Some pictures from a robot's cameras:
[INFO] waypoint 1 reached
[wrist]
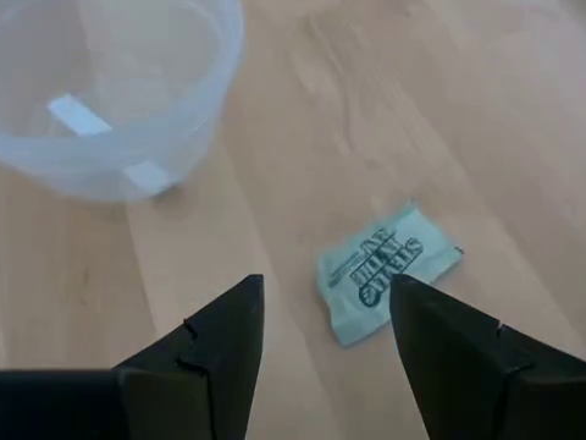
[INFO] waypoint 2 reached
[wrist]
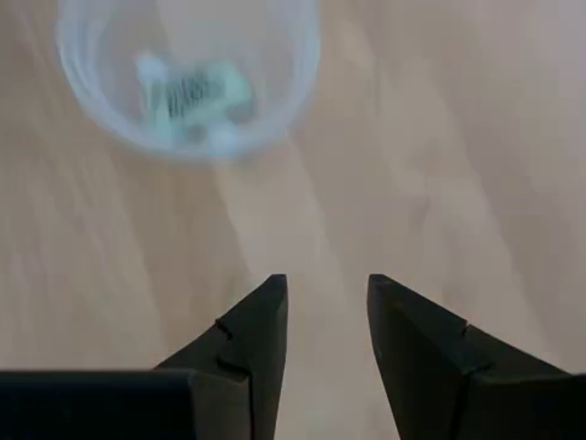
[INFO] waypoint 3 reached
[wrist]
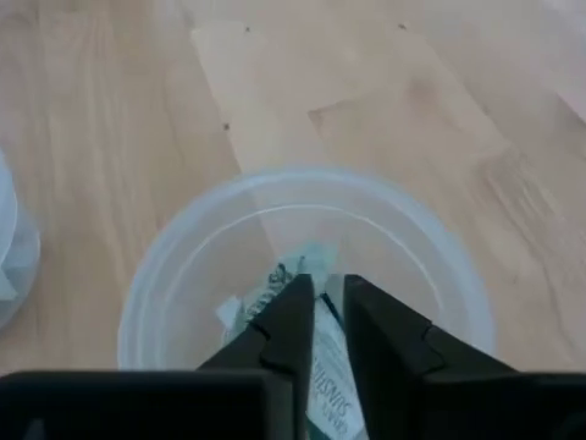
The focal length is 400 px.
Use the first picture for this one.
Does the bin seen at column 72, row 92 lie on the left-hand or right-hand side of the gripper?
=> left
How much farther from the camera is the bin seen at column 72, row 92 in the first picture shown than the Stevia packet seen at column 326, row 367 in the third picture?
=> 42mm
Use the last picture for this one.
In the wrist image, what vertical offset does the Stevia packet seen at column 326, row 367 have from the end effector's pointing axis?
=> down 42mm
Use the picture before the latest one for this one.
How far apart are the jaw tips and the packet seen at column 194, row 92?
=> about 146mm
